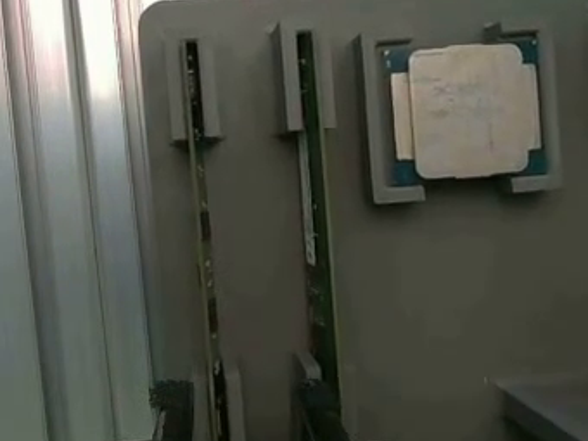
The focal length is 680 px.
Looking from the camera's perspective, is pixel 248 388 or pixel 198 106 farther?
pixel 248 388

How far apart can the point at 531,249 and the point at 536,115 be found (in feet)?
0.16

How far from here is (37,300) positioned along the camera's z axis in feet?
0.77

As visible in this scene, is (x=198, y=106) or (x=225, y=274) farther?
(x=225, y=274)

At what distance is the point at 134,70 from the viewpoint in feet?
0.77

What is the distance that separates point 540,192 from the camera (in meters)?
0.25

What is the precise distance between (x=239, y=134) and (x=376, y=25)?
0.06 meters

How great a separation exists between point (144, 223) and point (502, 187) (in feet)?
0.41

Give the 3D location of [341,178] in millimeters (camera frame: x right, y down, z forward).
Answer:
(16, -14, 238)

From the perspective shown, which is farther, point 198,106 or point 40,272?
point 40,272

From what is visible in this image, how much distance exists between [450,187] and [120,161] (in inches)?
4.55

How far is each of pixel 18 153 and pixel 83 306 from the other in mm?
60

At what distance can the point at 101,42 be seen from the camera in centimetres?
23.2

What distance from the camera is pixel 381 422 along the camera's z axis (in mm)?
246

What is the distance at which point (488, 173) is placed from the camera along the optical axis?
0.768 feet

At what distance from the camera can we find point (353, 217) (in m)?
0.24

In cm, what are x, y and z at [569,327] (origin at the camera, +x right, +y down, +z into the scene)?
(9.6, 3.8, 25.6)

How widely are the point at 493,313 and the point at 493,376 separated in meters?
0.02

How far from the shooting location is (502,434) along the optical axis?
25.4 cm

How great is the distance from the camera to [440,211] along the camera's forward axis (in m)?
0.24

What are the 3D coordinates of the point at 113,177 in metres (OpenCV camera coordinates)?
(-0.064, -0.015, 0.236)
